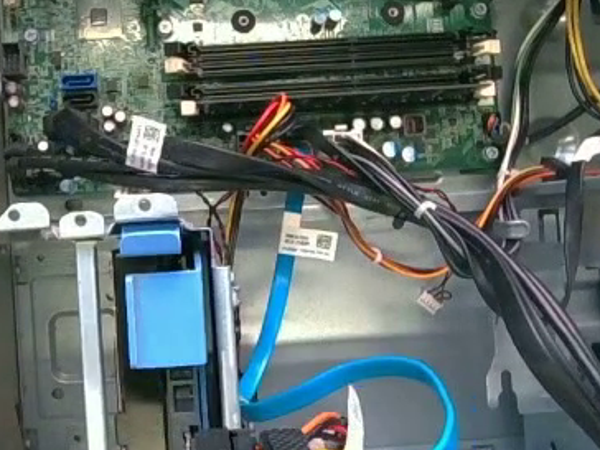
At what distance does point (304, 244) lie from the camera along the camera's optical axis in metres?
0.286

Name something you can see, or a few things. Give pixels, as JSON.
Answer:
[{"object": "flat blue disk wire", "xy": [386, 370]}]

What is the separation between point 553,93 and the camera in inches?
13.94

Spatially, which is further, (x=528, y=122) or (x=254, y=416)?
(x=528, y=122)

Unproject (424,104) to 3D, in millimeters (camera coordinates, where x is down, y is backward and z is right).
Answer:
(-60, -334, 61)

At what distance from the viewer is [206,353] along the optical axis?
18.2cm

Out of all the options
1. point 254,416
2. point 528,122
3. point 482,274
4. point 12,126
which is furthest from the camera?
point 528,122

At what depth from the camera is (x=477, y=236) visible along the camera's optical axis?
0.876 feet

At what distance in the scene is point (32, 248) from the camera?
1.043ft

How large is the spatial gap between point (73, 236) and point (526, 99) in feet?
0.826

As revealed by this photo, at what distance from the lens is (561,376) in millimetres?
228

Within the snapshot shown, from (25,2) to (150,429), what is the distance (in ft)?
0.744

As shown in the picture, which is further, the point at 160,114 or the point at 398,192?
the point at 160,114

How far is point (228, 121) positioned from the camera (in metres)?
0.316

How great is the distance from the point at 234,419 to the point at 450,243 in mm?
117

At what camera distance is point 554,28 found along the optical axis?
0.349 m

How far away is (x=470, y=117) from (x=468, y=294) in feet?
0.296

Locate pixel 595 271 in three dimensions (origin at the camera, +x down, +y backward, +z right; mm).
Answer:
(20, -309, 129)
